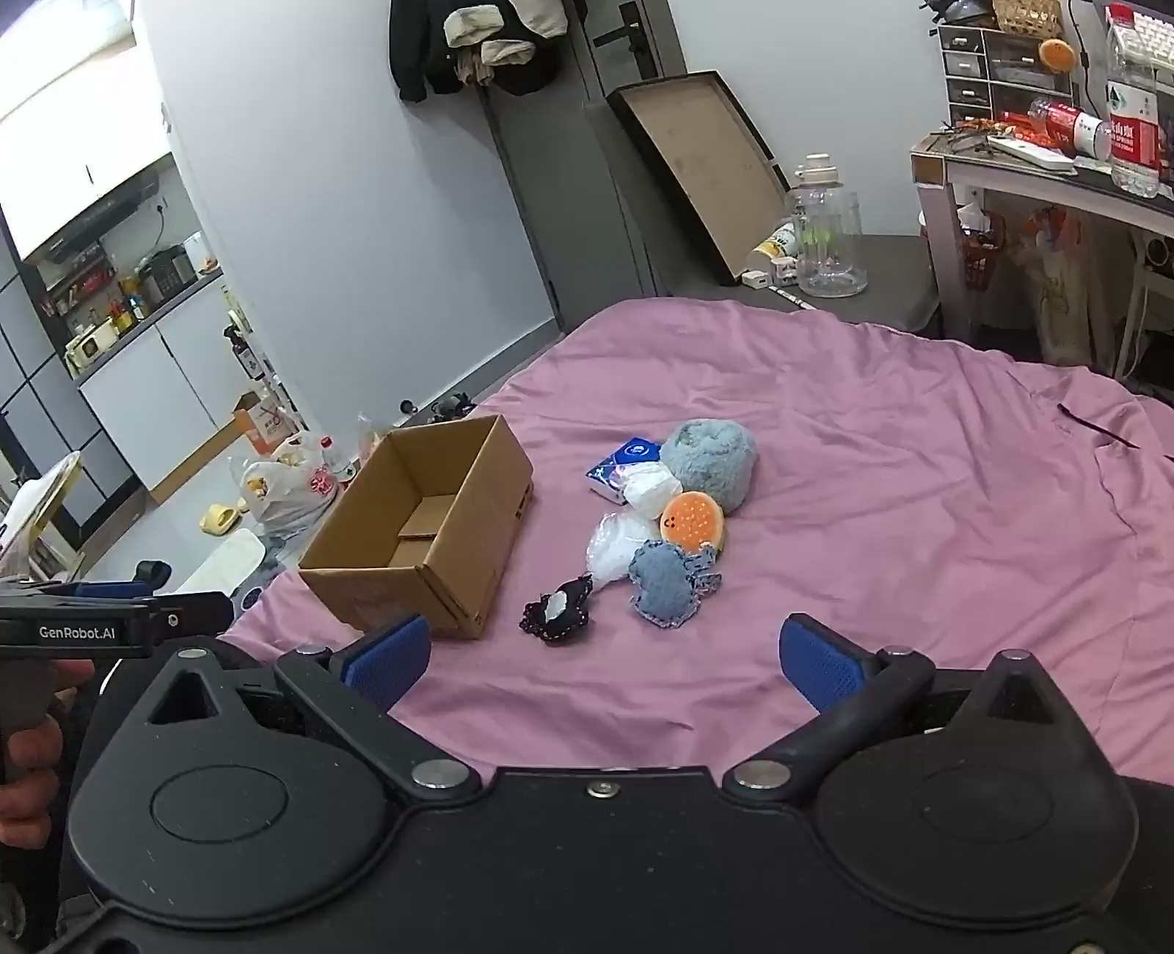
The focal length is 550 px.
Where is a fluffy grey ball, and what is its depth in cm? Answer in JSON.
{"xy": [706, 455], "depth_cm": 43.8}
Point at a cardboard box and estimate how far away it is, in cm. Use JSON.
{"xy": [263, 422], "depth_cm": 173.0}
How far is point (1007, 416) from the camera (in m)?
0.430
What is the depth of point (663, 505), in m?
0.433
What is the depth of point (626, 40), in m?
0.993
